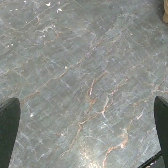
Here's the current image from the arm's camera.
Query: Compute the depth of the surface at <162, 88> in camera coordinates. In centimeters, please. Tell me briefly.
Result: Seen from the camera, the surface at <162, 88> lies at a depth of 46.6 cm.
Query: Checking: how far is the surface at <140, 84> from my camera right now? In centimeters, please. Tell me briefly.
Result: Looking through the camera, the surface at <140, 84> is about 45.7 cm away.
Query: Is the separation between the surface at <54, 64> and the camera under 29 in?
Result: yes
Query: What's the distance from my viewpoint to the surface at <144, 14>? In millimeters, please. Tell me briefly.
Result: Looking through the camera, the surface at <144, 14> is about 524 mm away.
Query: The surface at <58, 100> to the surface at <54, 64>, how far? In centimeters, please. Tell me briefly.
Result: Between the surface at <58, 100> and the surface at <54, 64>, the distance is 6.8 cm.
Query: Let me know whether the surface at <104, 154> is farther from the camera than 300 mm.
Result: yes
